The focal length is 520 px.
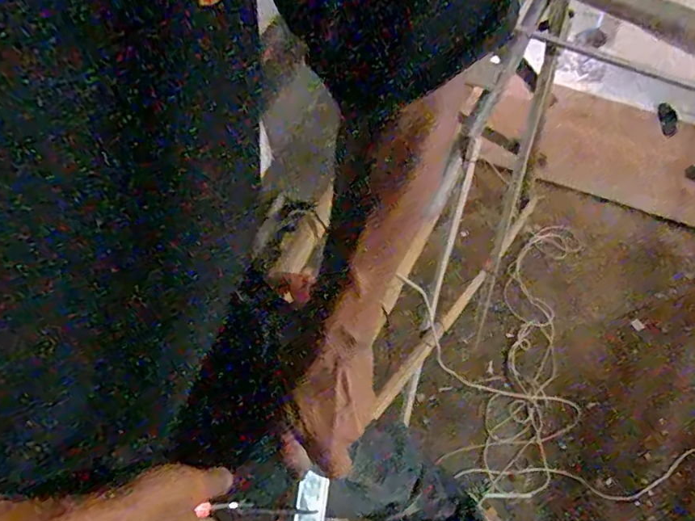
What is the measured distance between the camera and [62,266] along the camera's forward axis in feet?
1.127

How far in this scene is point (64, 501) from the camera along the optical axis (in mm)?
327

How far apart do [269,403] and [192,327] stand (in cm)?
7.6

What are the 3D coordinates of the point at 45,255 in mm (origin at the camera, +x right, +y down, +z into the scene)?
(-171, 1, 339)

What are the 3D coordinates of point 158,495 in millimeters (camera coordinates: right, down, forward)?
(-125, 160, 356)

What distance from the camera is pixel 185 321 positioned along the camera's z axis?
36.9 centimetres

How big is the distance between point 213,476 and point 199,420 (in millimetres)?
44

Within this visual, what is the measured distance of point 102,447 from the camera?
34.4 centimetres

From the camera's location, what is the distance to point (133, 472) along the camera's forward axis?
35.0 centimetres

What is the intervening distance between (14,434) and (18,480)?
0.026 meters

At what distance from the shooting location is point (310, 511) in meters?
0.400

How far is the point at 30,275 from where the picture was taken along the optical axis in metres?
0.337

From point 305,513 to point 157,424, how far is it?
133mm

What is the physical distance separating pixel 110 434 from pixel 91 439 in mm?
10

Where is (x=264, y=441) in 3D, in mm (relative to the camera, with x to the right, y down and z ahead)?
(-60, 136, 387)

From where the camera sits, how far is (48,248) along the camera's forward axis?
340mm

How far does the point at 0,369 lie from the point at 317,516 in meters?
0.232

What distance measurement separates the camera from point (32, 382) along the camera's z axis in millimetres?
333
